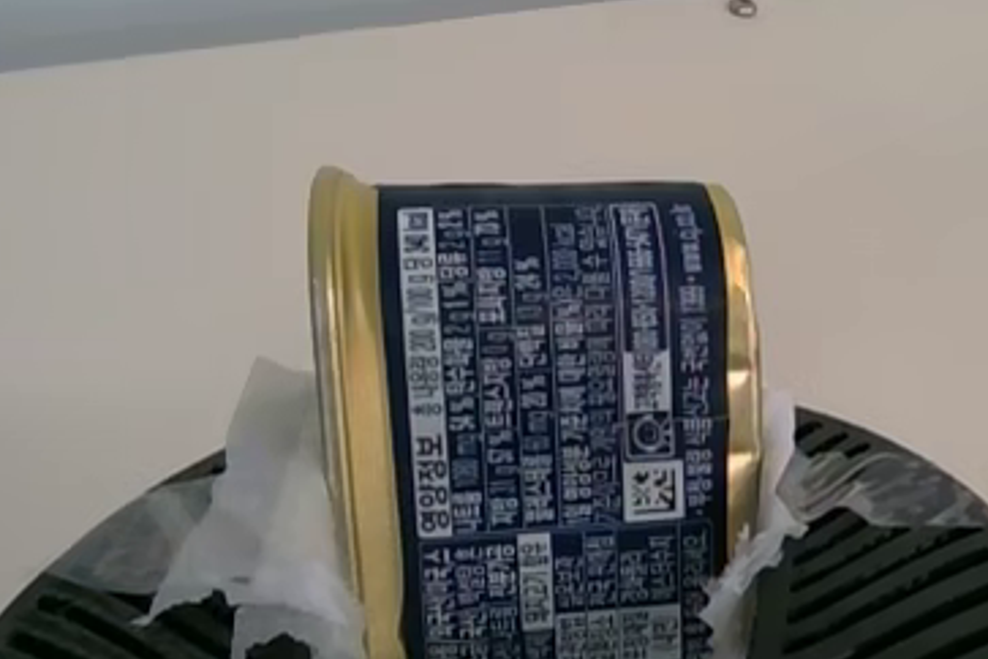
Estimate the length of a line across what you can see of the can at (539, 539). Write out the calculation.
True size ≈ 4.1 cm
Edges: (344, 557), (748, 521)
Size in pixels = sqrt((748 - 344)^2 + (557 - 521)^2) = 406 px
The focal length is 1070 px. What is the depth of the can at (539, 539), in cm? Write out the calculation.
Depth = focal length * true size / size in pixels = 1070 * 4.1 / 406 = 10.8 cm
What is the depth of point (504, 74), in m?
0.418
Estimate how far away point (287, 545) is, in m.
0.100
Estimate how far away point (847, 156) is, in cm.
43.0
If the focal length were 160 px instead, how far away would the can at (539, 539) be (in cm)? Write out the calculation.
Depth = focal length * true size / size in pixels = 160 * 4.1 / 406 = 1.6 cm
